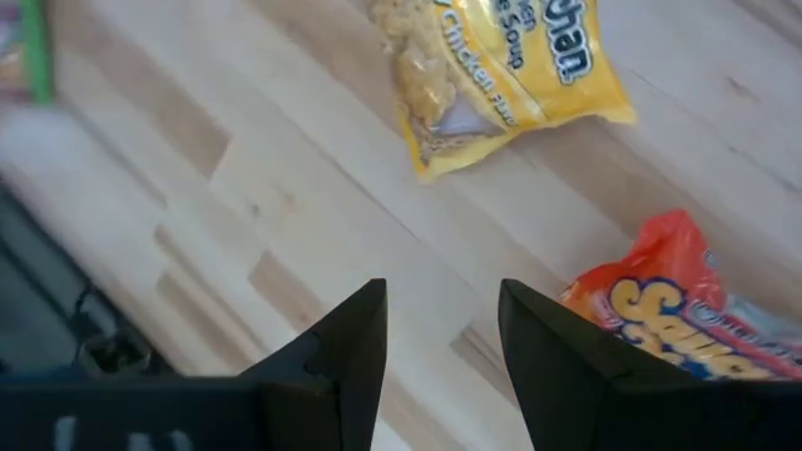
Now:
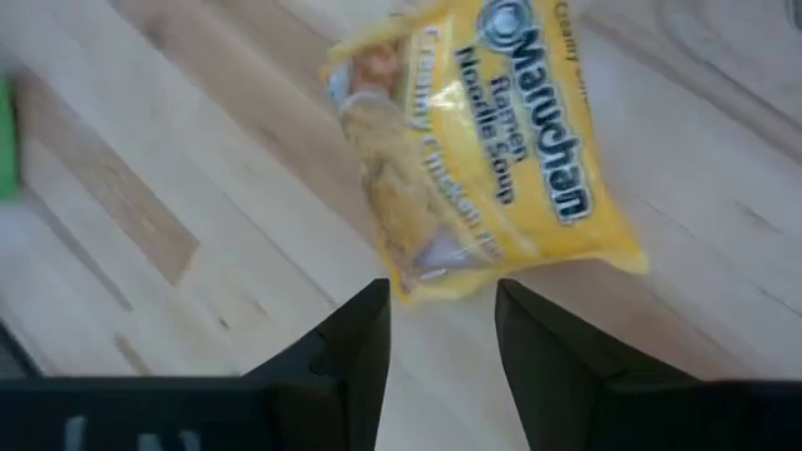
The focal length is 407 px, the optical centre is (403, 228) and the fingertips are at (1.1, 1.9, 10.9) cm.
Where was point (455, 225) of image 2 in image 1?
[470, 93]
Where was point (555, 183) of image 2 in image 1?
[560, 46]
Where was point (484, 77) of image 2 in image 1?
out of view
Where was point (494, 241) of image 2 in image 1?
[504, 104]
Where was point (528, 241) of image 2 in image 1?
[534, 103]
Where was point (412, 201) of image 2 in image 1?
[433, 73]
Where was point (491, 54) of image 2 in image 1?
out of view
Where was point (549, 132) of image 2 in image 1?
[556, 1]
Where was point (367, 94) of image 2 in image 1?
out of view
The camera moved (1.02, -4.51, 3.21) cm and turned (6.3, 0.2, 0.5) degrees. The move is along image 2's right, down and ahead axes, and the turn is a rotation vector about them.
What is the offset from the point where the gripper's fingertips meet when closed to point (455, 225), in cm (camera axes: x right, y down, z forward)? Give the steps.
Match in image 1: (470, 93)
Lens distortion: small
Corrected for the turn = (470, 93) rotated by (-6.3, -0.2, -0.5) degrees = (466, 141)
Disparity in y = 141 − 225 = -84 px
Pixels from centre = 141 − 228 = -87 px
Depth = (focal length × move down − pixels from centre × move ahead) / disparity = (407 × (-4.51) − (-87) × 3.21) / (-84) = (-1835.57 − (-279.27)) / (-84) = -1556.3 / (-84) = 18.5 cm
Right of the camera = (x − centre x) × depth / focal length = (455 − 403) × 18.5 / 407 = 2.4 cm
Down from the camera = (y − centre y) × depth / focal length = (225 − 228) × 18.5 / 407 = -0.1 cm
From the fingertips = (right, down, depth) − fingertips = (2.4, -0.1, 18.5) − (1.1, 1.9, 10.9) = (1.3, -2.0, 7.6) cm
If I closed now, would that point be between the fingertips? no
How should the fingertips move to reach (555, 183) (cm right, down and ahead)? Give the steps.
Match in image 1: (560, 46)
Lens distortion: small
Corrected for the turn = (560, 46) rotated by (-6.3, -0.2, -0.5) degrees = (551, 96)
Disparity in y = 96 − 183 = -87 px
Pixels from centre = 96 − 228 = -132 px
Depth = (focal length × move down − pixels from centre × move ahead) / disparity = (407 × (-4.51) − (-132) × 3.21) / (-87) = (-1835.57 − (-423.72)) / (-87) = -1411.85 / (-87) = 16.2 cm
Right of the camera = (x − centre x) × depth / focal length = (555 − 403) × 16.2 / 407 = 6.1 cm
Down from the camera = (y − centre y) × depth / focal length = (183 − 228) × 16.2 / 407 = -1.8 cm
From the fingertips = (right, down, depth) − fingertips = (6.1, -1.8, 16.2) − (1.1, 1.9, 10.9) = (5.0, -3.7, 5.3) cm
If I closed now, would that point be between the fingertips? no
